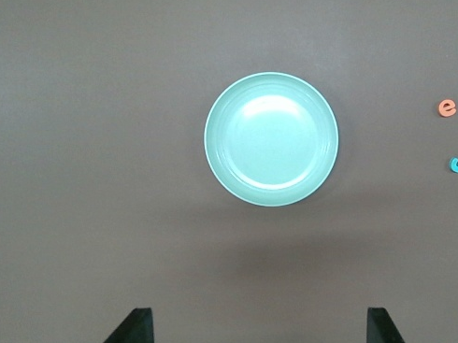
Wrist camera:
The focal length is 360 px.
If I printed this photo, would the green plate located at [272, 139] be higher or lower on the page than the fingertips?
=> higher
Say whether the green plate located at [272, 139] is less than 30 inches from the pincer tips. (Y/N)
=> Y
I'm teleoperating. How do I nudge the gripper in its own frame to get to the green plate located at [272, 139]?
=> 0.3 inches left, 3.4 inches up and 15.6 inches forward
